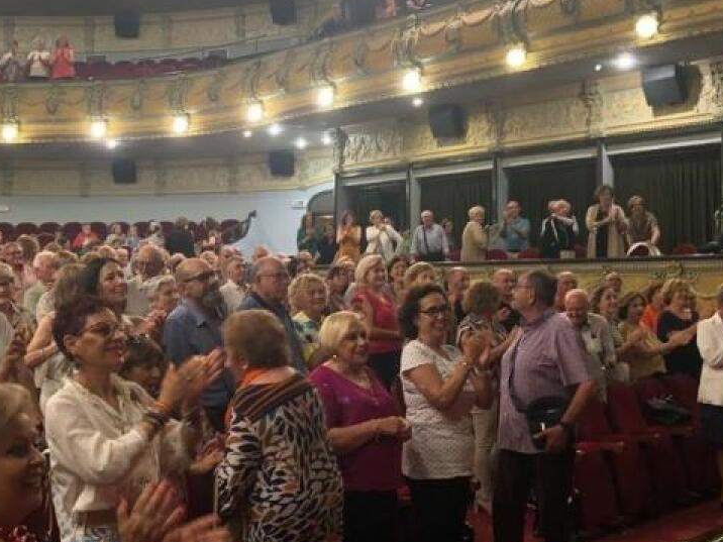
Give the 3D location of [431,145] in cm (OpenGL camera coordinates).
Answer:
(108, 195, -1387)

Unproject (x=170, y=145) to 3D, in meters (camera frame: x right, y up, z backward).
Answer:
(-3.59, 2.35, -16.43)

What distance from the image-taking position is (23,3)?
1777cm

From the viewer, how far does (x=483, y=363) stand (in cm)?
378

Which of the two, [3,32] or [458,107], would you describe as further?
[3,32]

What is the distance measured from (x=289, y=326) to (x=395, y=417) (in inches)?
47.1

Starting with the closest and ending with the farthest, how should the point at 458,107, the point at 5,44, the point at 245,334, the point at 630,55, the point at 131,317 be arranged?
the point at 245,334 < the point at 131,317 < the point at 630,55 < the point at 458,107 < the point at 5,44

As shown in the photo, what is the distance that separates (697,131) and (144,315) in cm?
815

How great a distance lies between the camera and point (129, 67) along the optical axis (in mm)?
16916

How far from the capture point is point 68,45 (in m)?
16.3

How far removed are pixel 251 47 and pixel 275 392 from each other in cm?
1610

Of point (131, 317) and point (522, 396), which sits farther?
point (131, 317)

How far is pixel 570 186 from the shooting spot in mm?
12492

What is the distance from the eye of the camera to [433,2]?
13.6 meters

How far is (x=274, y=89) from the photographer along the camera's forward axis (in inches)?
555

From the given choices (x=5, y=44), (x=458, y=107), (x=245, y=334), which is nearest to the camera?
(x=245, y=334)

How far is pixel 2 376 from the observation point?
2.85m

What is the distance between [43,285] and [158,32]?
14077 millimetres

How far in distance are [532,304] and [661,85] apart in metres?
8.21

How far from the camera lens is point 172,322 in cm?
400

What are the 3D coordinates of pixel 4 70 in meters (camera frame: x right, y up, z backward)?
(-6.58, 3.70, -15.92)

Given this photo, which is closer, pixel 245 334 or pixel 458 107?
pixel 245 334

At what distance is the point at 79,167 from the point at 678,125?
11757 mm
